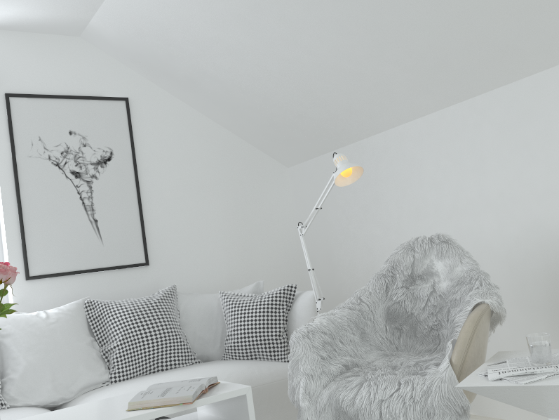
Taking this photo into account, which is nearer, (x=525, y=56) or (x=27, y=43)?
(x=525, y=56)

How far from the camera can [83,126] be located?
150 inches

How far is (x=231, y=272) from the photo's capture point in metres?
4.20

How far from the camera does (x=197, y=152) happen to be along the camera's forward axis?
420cm

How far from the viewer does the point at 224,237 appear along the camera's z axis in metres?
4.21

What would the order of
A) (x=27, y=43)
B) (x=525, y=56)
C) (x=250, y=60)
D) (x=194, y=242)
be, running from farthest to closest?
(x=194, y=242) → (x=27, y=43) → (x=250, y=60) → (x=525, y=56)

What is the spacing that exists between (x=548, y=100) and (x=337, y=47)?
1.04 metres

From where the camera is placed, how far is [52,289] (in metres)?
3.58

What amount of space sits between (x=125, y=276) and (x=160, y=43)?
1400mm

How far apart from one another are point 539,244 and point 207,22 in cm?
201

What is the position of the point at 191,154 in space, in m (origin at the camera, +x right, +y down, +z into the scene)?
(-0.59, -0.37, 4.18)

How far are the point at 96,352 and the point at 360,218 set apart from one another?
1.76m

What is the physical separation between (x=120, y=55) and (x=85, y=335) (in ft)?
5.82

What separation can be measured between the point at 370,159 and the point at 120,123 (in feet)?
5.16

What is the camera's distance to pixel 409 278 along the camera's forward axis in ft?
8.96

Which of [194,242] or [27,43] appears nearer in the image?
[27,43]

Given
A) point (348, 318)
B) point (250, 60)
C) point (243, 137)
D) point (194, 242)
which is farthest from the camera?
point (243, 137)

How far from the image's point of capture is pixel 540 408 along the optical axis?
1.72 metres

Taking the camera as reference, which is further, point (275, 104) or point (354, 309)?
point (275, 104)

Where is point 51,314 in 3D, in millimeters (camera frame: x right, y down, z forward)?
(-1159, 531, 3178)

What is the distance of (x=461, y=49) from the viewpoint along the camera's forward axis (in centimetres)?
285

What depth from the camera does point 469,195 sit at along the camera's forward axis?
3.18 metres

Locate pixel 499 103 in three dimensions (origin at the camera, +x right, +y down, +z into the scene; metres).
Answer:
(1.06, -0.51, 3.00)
